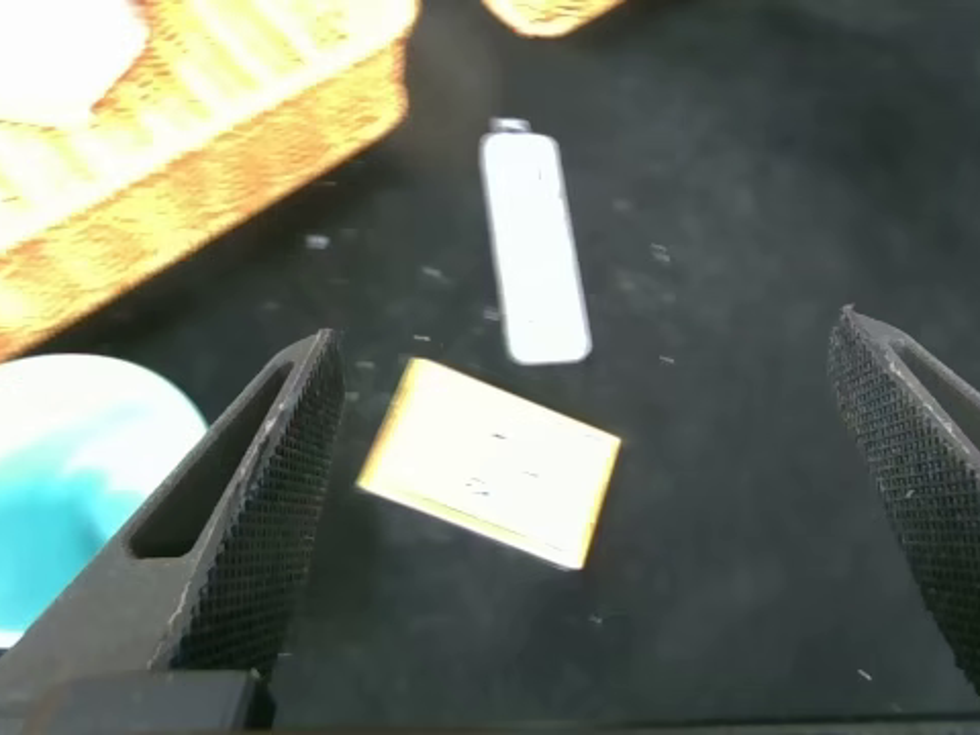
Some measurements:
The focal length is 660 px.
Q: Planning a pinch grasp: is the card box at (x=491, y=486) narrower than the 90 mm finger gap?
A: Yes.
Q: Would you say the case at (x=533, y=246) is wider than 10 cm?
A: No.
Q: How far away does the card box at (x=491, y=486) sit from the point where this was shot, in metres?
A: About 0.280 m.
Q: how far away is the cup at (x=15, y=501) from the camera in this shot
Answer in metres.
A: About 0.218 m.
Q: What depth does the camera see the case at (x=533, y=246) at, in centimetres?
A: About 33.2 cm.
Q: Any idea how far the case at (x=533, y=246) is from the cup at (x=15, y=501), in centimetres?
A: About 23.3 cm.
